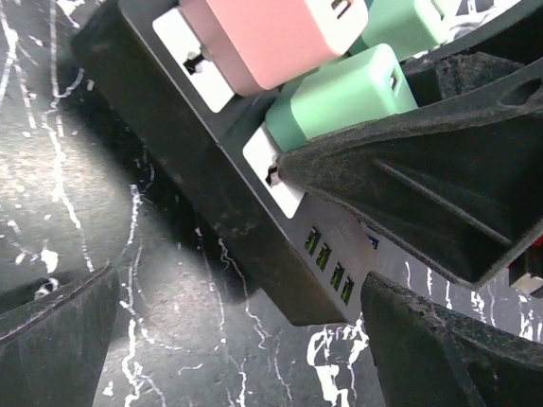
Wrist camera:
Operator: How far must I push the gripper forward so the fingertips line up with the green adaptor at pixel (355, 92)?
(A) 1.2 centimetres
(B) 3.6 centimetres
(C) 2.1 centimetres
Robot: (B) 3.6 centimetres
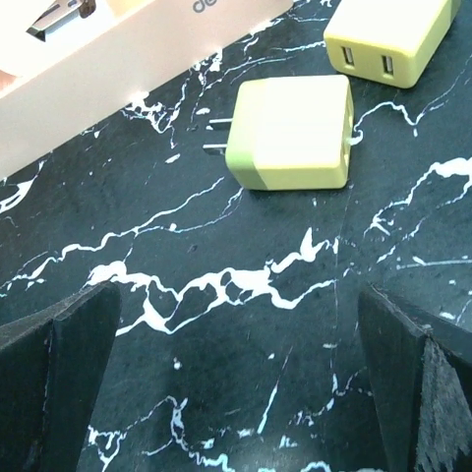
Operator: How far must I push the gripper forward so the fingertips line up with the yellow plug at pixel (383, 33)?
(A) 3.7 centimetres
(B) 5.5 centimetres
(C) 8.2 centimetres
Robot: (C) 8.2 centimetres
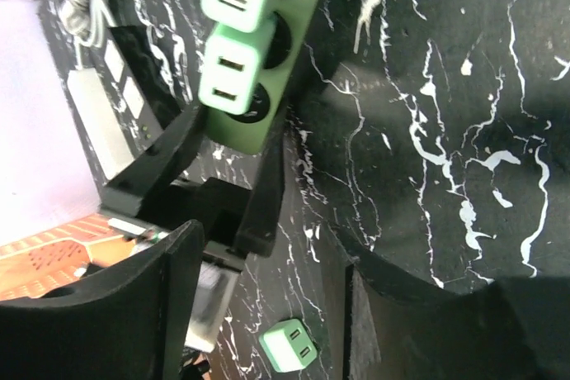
Operator: How far must I push the gripper forward so the fingertips line up with the green power strip at pixel (234, 134)?
(A) 19.9 centimetres
(B) 11.5 centimetres
(C) 34.6 centimetres
Robot: (B) 11.5 centimetres
